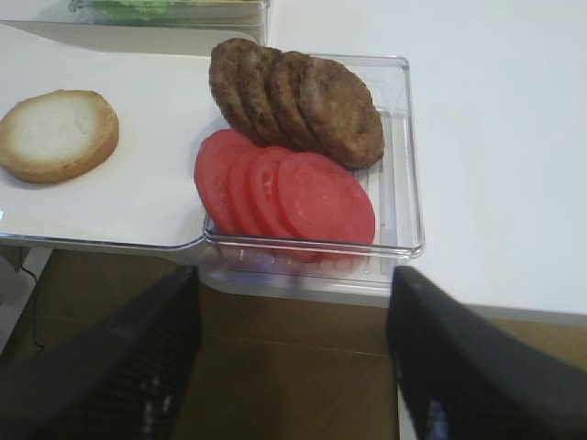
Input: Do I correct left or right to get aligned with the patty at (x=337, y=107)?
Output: right
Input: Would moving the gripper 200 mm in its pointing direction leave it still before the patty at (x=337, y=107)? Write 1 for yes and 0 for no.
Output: 1
